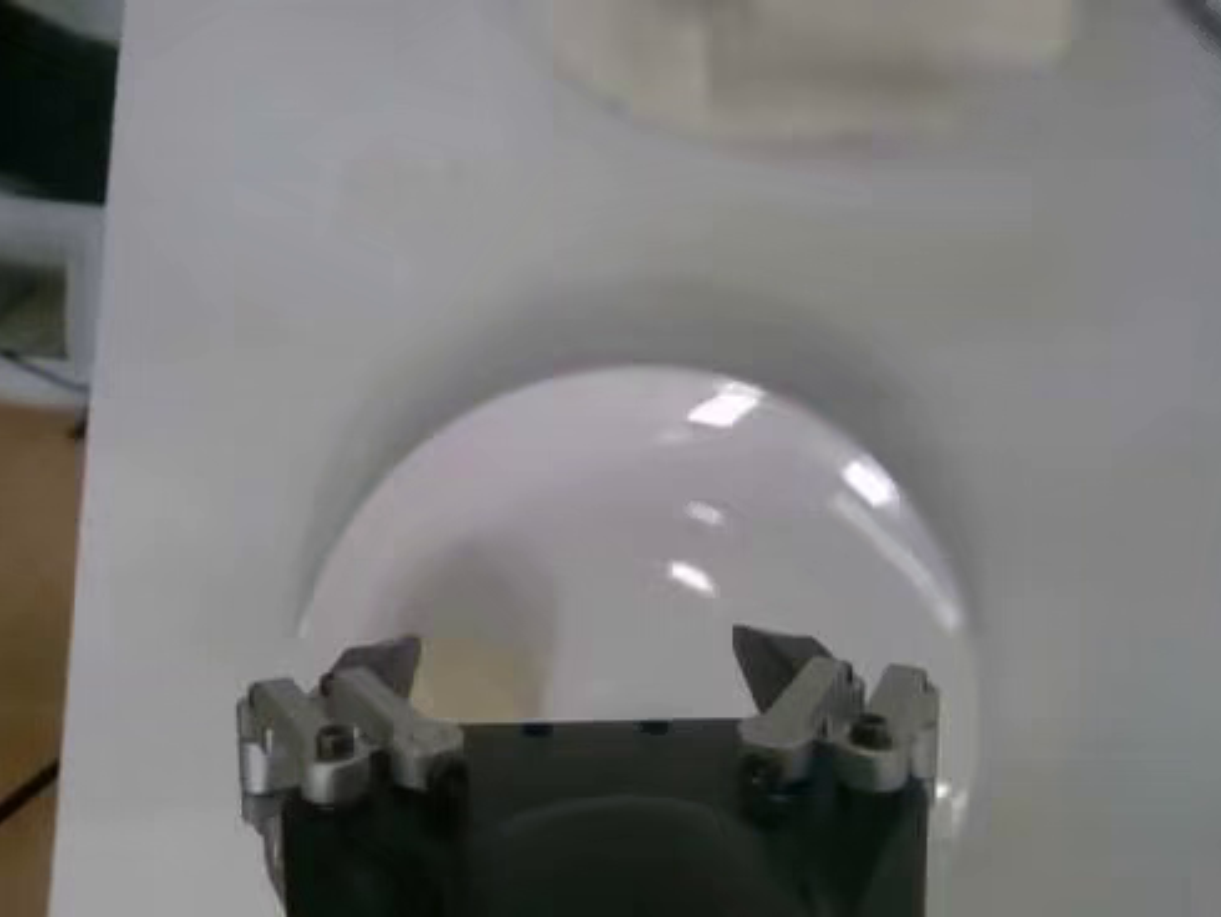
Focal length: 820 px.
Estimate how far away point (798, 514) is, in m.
0.389
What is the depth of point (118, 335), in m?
0.383
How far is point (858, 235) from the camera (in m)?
0.401
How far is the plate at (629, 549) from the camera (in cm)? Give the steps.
True size ~ 28.4 cm
Edge pixels: (358, 509), (963, 609)
Size in pixels = sqrt((963 - 358)**2 + (609 - 509)**2) = 613 px
Distance from the camera = focal length * true size / size in pixels = 820 * 28.4 / 613 = 38.0 cm
